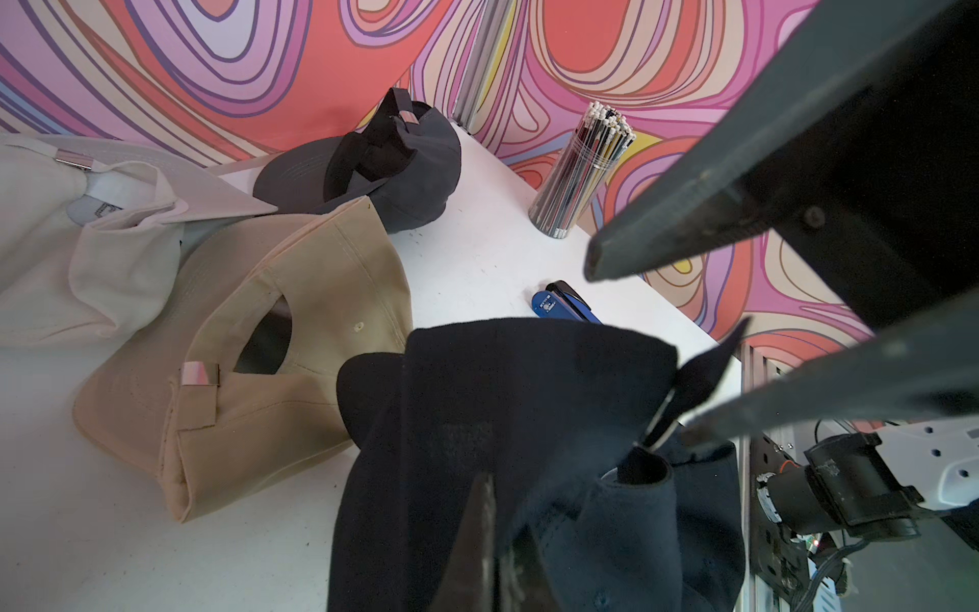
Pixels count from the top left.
> If something struck the metal buckle located at (199, 373) on its left as seen in the photo, would the metal buckle located at (199, 373) move toward the edge or the middle of the frame?
The middle.
> Which way, left or right, should you tell someone standing in front of the camera and facing it to turn so the tan cap located at (219, 430) is straight ahead?
Right.
> Turning the photo 90 degrees so its left edge becomes the bottom, would the tan cap located at (219, 430) be below or above the gripper?
Below.
